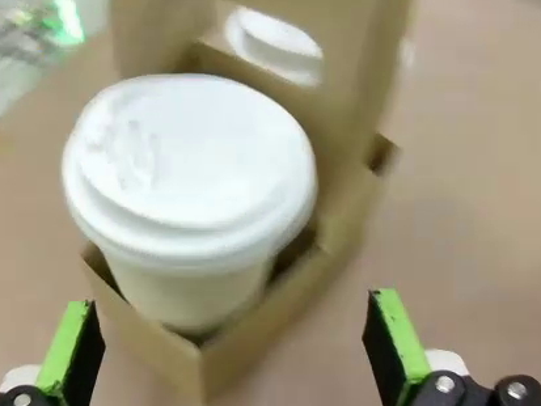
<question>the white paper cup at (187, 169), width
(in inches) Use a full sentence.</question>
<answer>A gripper closing on the white paper cup at (187, 169) needs an opening of about 3.2 in.</answer>
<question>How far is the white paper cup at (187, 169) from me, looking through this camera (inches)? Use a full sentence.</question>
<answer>From where the picture was taken, the white paper cup at (187, 169) is about 6.1 in away.</answer>
